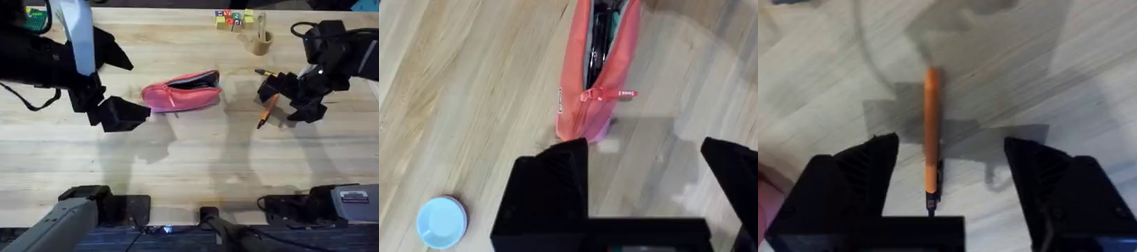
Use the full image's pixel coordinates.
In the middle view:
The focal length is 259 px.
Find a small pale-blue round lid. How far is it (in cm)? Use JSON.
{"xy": [441, 223], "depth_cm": 41.2}
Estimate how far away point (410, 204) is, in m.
0.429
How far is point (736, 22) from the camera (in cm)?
39.8
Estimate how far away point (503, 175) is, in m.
0.418
